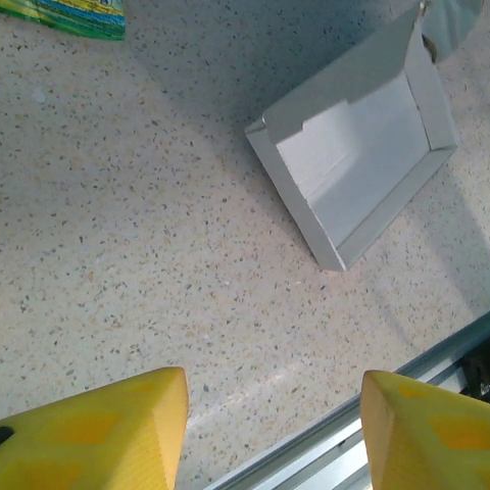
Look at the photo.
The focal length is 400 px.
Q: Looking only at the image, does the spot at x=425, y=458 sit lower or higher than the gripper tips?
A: Lower.
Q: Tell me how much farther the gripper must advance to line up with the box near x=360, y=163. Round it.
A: 12in.
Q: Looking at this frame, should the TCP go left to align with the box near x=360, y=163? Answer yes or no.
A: No.
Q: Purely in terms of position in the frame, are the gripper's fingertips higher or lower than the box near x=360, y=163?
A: Lower.
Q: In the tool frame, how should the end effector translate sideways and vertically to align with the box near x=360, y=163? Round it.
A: 3in right / 1in down.
